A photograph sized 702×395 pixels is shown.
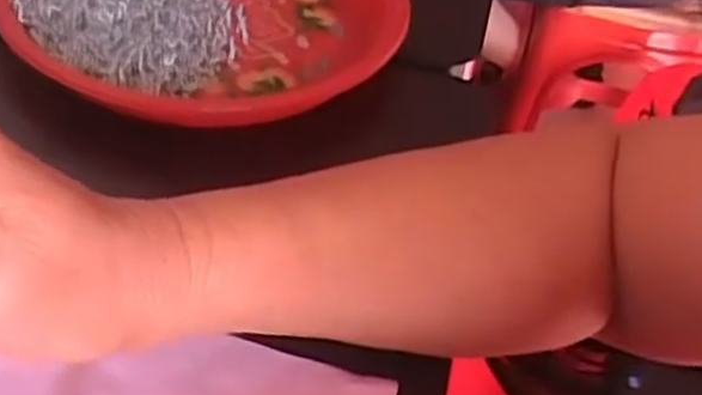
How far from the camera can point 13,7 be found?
0.47m

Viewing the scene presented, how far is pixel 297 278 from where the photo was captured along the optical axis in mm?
298

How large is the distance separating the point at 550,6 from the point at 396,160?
0.95 metres

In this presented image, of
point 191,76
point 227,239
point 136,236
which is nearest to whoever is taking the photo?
point 136,236

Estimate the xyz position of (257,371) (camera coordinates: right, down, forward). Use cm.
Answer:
(-3.6, 6.7, 34.2)

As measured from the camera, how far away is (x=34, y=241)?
22.0 cm

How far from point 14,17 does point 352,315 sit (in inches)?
10.95

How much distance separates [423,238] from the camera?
325 millimetres

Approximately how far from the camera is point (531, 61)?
1333 millimetres

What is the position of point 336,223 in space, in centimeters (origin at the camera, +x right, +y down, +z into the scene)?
(-0.5, 0.9, 30.9)

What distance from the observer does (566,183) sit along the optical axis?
1.156ft

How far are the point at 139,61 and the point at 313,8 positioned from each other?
0.14 meters

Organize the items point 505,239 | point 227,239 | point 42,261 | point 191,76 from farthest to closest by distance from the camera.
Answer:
point 191,76 → point 505,239 → point 227,239 → point 42,261

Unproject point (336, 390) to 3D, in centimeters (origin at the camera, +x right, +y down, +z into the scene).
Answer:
(-0.6, 7.3, 33.9)

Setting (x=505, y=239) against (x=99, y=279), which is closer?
(x=99, y=279)

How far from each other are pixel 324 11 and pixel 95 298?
0.35 m

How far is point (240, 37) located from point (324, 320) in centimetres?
25.1

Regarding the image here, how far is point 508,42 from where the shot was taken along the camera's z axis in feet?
4.67

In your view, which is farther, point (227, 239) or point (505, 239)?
point (505, 239)

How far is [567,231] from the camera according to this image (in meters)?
0.34

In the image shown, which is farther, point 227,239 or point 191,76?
point 191,76

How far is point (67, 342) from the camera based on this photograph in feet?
0.79

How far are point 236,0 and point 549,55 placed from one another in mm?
844
